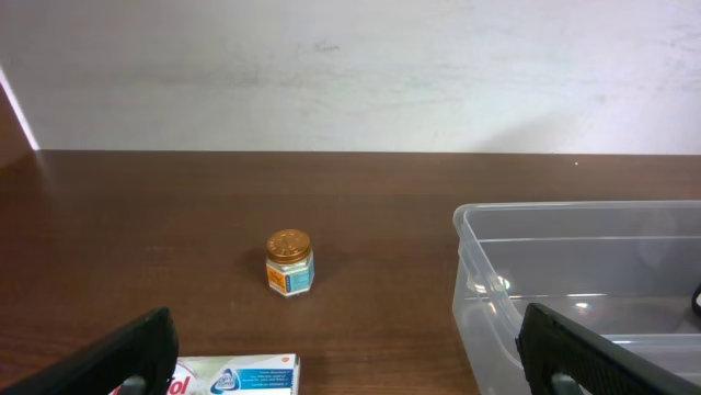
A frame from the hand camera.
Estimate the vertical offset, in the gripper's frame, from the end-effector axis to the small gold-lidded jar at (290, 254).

For the arm to point straight at the small gold-lidded jar at (290, 254), its up/down shift in the gripper's frame is 11.3 centimeters down.

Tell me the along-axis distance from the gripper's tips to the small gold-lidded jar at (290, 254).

The small gold-lidded jar at (290, 254) is 19.3 centimeters ahead.

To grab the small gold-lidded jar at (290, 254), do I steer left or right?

left

